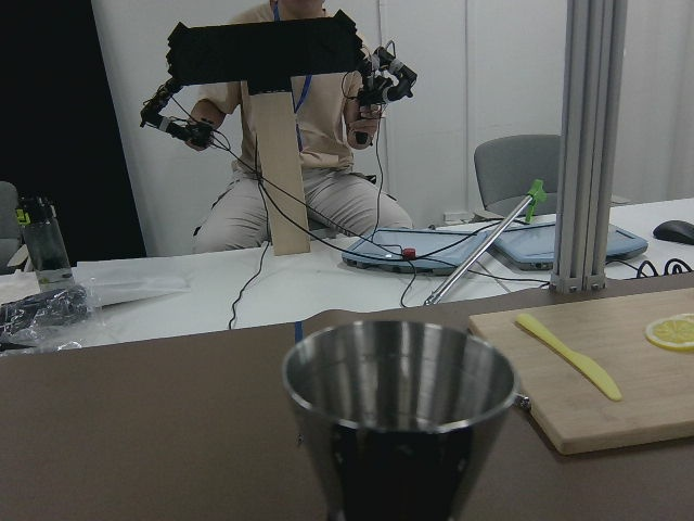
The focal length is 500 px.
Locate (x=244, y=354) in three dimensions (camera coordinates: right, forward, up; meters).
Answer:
(-0.127, 0.620, -0.112)

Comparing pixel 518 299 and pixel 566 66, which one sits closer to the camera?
pixel 566 66

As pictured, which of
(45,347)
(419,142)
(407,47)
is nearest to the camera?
(45,347)

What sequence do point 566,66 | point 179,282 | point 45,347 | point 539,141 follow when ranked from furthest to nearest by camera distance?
1. point 539,141
2. point 179,282
3. point 45,347
4. point 566,66

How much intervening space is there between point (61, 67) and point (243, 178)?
114.4cm

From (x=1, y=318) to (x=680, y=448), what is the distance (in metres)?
1.03

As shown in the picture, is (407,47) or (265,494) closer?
(265,494)

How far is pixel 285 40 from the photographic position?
1.12 meters

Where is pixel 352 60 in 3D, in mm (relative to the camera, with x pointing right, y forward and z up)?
(12, 1163, 468)

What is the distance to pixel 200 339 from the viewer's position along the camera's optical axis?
0.67 metres

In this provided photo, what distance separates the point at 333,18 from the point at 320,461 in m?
1.08

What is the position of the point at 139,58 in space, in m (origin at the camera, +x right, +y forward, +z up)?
(-0.938, 2.267, 0.924)

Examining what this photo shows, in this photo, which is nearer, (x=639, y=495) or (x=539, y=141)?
(x=639, y=495)

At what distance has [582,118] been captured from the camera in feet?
2.04

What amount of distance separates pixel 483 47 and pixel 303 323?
2.25 metres

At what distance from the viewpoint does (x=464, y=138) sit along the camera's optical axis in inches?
103.30

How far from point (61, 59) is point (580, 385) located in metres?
2.39

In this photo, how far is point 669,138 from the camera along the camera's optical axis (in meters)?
2.42

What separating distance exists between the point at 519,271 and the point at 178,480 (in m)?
0.83

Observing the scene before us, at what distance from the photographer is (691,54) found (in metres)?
2.26

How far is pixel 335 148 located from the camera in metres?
1.70

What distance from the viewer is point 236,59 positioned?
1.13 meters

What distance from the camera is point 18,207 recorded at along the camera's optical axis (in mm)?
1028
